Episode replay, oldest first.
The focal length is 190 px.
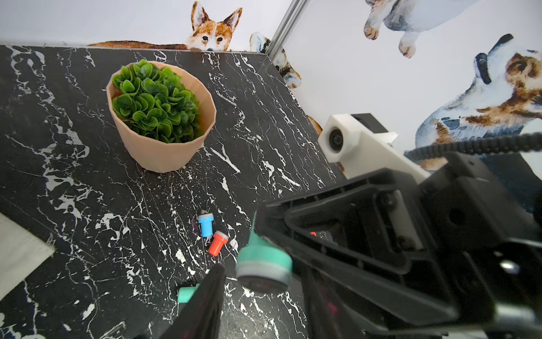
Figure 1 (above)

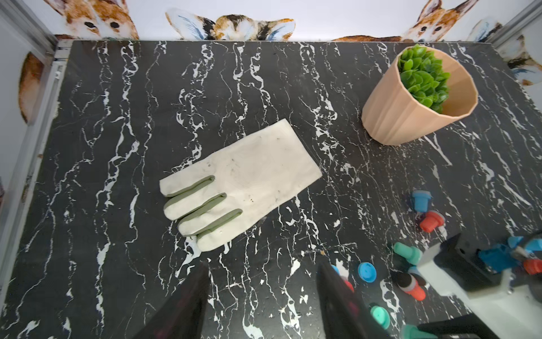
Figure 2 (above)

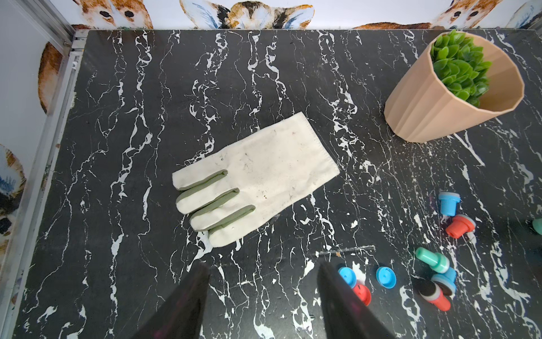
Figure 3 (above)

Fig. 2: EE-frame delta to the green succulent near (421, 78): right: 243 mm, up: 68 mm, forward: 254 mm
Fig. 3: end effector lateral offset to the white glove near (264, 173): left: 1 mm
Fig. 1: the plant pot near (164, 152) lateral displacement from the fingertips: left: 136 mm
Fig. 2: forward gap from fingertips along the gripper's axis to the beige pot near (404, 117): 242 mm
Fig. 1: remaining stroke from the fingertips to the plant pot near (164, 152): 174 mm
